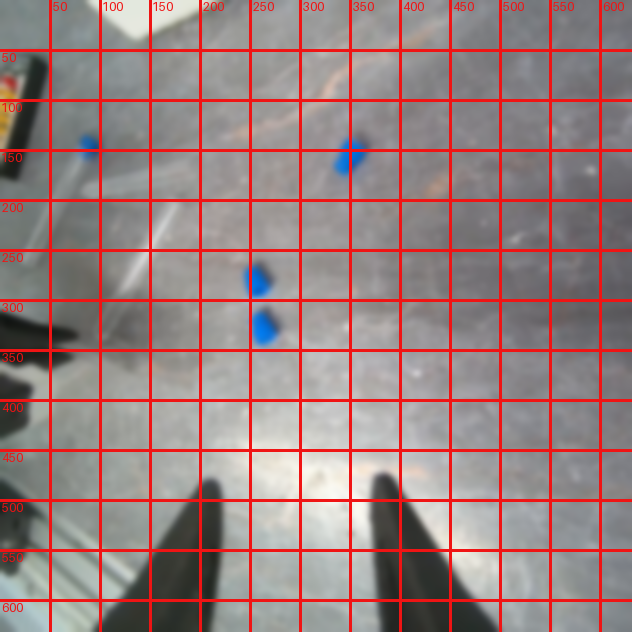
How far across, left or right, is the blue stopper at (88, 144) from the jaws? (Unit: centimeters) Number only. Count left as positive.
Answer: 22.1
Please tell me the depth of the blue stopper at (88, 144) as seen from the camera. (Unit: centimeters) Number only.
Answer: 37.8
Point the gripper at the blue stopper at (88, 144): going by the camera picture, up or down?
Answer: up
